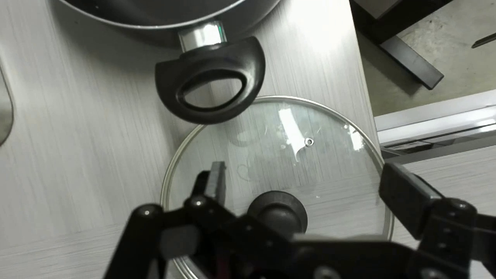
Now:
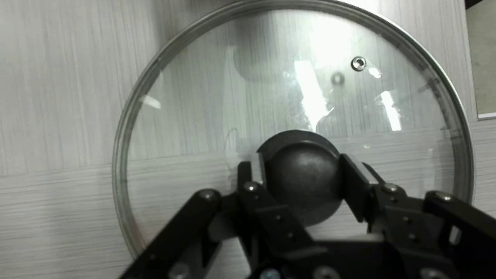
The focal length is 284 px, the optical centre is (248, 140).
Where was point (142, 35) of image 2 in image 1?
[156, 133]
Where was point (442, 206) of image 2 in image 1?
on the gripper
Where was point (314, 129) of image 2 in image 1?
[281, 186]
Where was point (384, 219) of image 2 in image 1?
on the gripper
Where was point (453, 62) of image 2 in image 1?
[373, 129]
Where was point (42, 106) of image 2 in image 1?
[97, 188]
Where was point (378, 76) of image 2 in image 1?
[320, 145]
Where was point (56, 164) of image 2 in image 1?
[112, 225]
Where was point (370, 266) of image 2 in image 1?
on the gripper
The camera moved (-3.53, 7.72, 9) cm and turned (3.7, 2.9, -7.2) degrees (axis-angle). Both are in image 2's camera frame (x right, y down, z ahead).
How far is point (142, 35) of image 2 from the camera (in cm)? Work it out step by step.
In image 1: (156, 133)
Lens distortion: small
Corrected for the turn = (156, 133) rotated by (-3.7, -2.9, 7.2) degrees = (140, 139)
Parallax in y = 139 − 35 = 104 px
Pixels from centre = 139 − 140 = -1 px
Depth = (focal length × move down − pixels from centre × move ahead) ÷ parallax = (284 × 7.72 − (-1) × 9) ÷ 104 = (2192.48 − (-9)) ÷ 104 = 2201.48 ÷ 104 = 21.2 cm
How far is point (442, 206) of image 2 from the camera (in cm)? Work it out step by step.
In image 1: it moves with the camera, so can't triangulate
Estimated depth ≈ 11.2 cm
